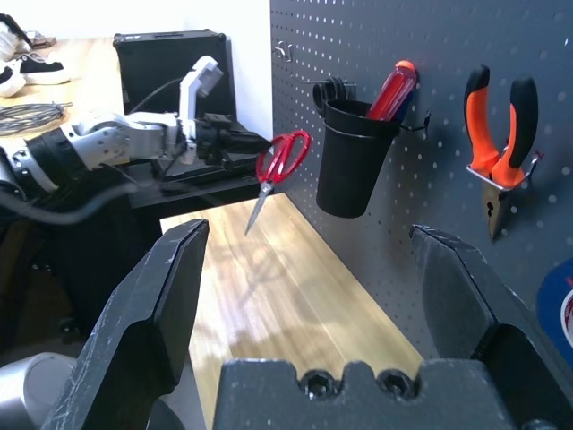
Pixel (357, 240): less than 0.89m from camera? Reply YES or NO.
YES
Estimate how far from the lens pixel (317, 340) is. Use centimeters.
The camera is 50cm from pixel (317, 340).
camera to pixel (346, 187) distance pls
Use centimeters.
The depth is 38cm.
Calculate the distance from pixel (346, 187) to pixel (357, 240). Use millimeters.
Straight line: 213mm.
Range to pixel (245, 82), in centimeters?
Maybe 137cm.
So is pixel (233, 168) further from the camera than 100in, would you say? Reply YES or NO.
NO
